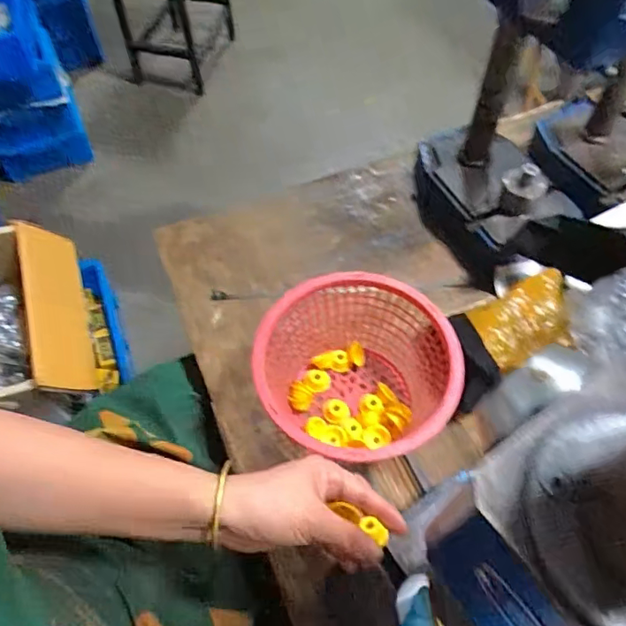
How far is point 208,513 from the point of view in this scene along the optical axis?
1.196ft

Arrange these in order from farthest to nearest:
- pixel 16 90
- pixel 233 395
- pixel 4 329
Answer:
pixel 16 90
pixel 4 329
pixel 233 395

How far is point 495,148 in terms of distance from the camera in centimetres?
65.2

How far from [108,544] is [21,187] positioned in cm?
122.7

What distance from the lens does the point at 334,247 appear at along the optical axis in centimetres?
64.8

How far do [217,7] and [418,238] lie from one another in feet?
4.199

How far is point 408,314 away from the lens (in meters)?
0.499

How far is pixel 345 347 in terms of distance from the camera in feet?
1.825

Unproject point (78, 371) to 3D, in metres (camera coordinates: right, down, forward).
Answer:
(-0.440, 0.110, 1.005)

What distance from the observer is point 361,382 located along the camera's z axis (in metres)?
0.549

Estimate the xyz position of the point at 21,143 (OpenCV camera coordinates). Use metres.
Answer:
(-0.741, -0.431, 1.364)

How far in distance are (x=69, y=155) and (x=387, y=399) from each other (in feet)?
4.040

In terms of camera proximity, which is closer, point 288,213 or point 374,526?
point 374,526

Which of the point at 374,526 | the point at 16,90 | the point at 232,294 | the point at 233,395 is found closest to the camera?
the point at 374,526

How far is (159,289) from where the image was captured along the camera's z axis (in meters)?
1.272

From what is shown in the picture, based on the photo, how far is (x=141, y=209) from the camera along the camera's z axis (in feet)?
4.522

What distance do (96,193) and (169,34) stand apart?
1.635 feet

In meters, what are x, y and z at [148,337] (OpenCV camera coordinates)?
(-0.415, 0.061, 1.350)

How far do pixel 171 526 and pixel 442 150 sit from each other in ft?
1.768

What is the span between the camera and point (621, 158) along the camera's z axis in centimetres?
63.9

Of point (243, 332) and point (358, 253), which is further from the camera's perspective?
point (358, 253)

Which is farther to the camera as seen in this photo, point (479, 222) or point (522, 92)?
point (522, 92)

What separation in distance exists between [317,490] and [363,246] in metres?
0.343
